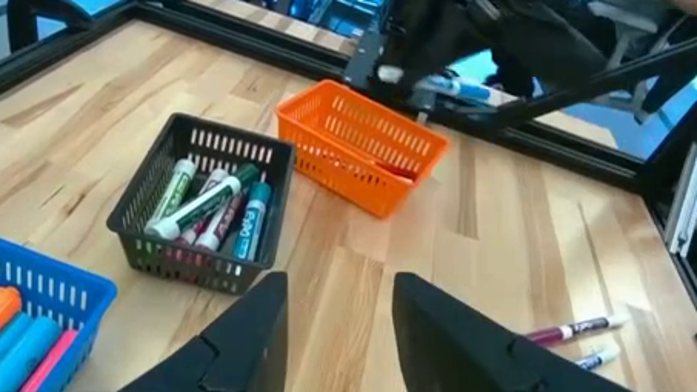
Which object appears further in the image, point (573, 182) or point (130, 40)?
point (573, 182)

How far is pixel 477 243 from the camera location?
503 mm

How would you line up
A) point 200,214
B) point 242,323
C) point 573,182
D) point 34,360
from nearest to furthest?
point 242,323
point 34,360
point 200,214
point 573,182

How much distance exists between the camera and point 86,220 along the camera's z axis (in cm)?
37.3

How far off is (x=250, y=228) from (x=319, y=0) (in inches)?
111.43

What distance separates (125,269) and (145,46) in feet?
1.23

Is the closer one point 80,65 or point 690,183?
point 80,65

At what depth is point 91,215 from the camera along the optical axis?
14.90 inches

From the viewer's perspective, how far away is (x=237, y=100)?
579mm

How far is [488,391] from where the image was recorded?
67mm

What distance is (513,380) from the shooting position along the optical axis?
64 millimetres

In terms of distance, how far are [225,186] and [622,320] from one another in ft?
1.24

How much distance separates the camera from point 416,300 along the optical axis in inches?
3.64

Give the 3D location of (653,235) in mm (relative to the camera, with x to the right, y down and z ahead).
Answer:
(357, 48, 620)

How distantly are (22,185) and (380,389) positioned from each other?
32.2 cm

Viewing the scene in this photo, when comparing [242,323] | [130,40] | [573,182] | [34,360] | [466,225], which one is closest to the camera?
[242,323]

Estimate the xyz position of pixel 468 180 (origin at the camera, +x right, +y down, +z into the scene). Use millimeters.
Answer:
(136, -17, 593)

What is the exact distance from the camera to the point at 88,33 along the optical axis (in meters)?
0.57

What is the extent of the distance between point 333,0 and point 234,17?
2.49 metres

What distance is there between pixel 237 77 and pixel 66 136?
236 millimetres

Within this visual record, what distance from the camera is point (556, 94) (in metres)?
0.64

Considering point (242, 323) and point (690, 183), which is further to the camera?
point (690, 183)

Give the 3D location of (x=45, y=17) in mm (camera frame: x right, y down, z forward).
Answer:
(-361, -213, 563)
